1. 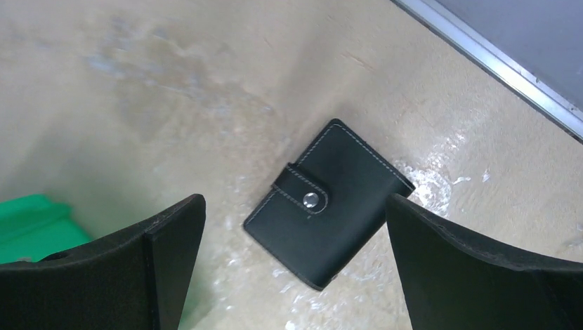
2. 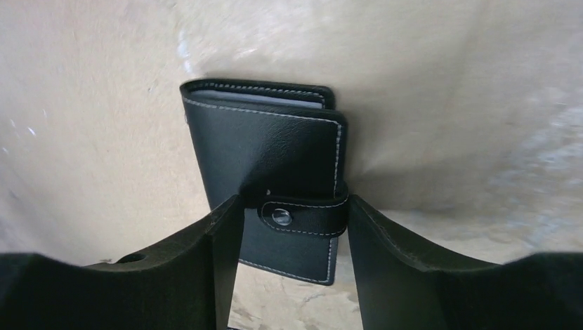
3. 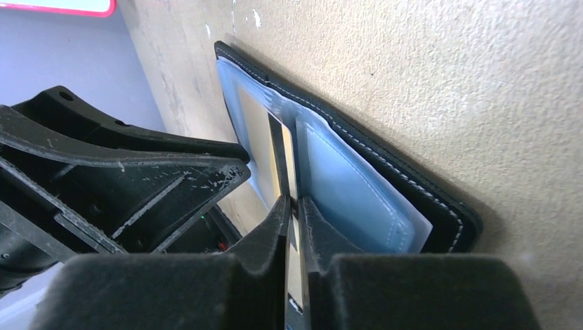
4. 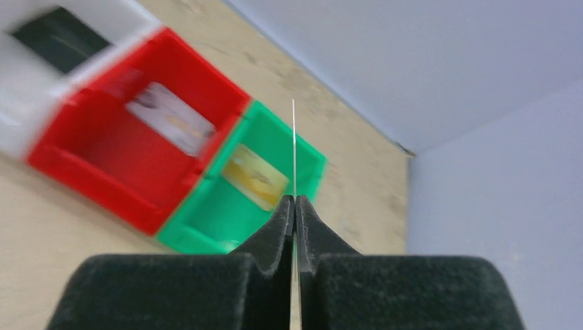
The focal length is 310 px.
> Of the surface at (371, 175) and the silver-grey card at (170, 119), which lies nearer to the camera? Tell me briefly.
the silver-grey card at (170, 119)
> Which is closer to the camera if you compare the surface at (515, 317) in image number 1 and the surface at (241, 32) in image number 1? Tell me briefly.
Pretty sure it's the surface at (515, 317) in image number 1.
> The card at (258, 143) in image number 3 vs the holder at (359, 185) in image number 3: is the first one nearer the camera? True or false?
false
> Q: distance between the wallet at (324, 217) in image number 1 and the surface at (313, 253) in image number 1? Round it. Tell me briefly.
0.03 m
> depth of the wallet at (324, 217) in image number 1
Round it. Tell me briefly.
0.21 m or so.
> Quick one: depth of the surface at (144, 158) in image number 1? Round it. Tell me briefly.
I'd estimate 0.23 m.
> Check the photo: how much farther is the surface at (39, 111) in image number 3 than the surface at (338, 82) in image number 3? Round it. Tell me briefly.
Just about 0.07 m.
